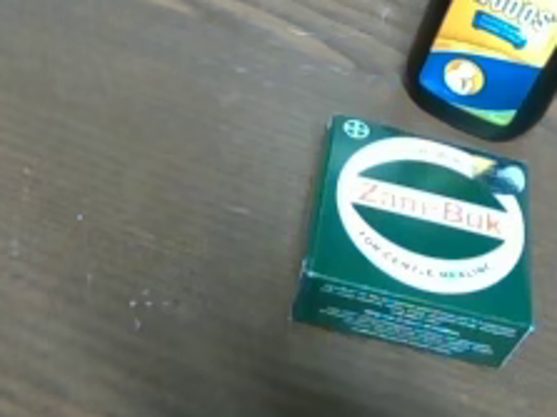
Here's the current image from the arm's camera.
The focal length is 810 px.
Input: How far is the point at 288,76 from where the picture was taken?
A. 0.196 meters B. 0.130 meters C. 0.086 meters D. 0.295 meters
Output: D. 0.295 meters
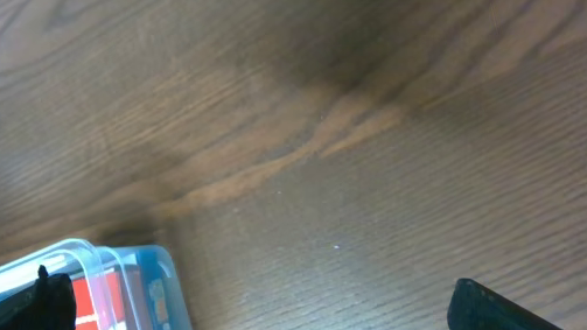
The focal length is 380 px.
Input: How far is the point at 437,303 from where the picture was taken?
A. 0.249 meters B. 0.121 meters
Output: A. 0.249 meters
